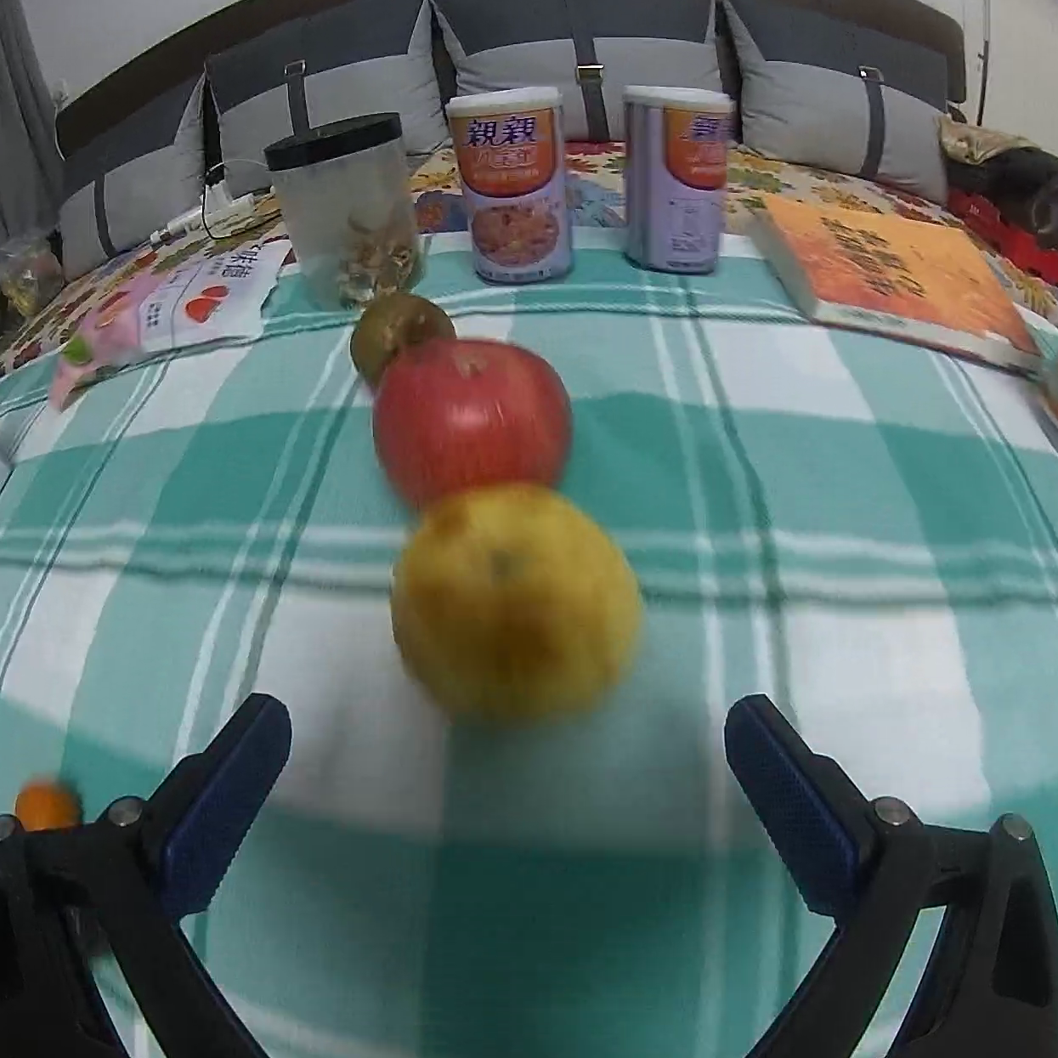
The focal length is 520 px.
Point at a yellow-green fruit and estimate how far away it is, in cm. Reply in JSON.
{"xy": [517, 607], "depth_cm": 11.1}
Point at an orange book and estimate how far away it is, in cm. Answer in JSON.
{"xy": [871, 273], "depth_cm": 23.3}
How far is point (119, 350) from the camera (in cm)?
29.7
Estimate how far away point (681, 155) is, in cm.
21.4
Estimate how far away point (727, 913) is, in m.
0.10
